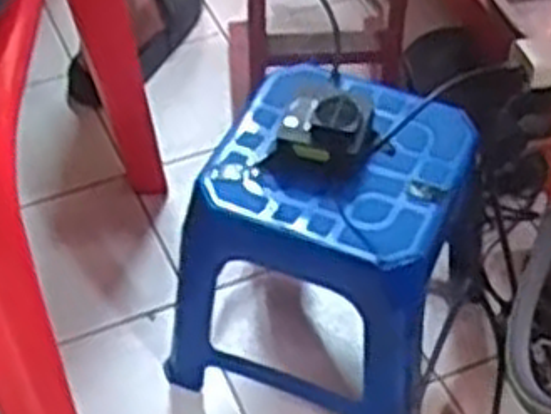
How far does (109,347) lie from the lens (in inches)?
45.30

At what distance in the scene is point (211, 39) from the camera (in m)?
1.533

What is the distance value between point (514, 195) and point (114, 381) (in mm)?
507

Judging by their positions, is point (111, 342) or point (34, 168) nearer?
point (111, 342)

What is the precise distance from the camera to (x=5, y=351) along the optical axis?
986 millimetres

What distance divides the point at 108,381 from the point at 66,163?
329 millimetres

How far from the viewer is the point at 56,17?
1351 millimetres

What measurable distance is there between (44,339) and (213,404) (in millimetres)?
204

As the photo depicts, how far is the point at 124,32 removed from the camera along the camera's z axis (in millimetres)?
1336

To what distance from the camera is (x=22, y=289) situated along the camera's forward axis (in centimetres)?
95.3

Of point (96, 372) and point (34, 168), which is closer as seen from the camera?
point (96, 372)

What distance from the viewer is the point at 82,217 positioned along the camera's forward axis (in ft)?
4.349

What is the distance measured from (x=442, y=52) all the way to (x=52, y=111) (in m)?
0.529

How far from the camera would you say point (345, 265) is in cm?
94.0

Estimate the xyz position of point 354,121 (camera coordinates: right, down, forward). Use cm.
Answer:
(6.9, -7.4, 95.9)

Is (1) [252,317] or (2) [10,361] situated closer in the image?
(2) [10,361]

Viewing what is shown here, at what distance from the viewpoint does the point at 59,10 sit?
1339mm

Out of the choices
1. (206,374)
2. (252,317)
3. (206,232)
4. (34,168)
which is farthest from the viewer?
(34,168)

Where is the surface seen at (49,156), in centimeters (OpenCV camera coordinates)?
(-27.7, -6.1, 136.7)

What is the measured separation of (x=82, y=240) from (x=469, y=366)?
0.484 meters

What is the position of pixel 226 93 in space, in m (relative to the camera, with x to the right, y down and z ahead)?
(-0.063, -0.148, 1.447)

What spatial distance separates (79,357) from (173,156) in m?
0.319

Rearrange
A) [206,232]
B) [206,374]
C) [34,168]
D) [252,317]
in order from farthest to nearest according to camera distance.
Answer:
[34,168] > [252,317] > [206,374] > [206,232]
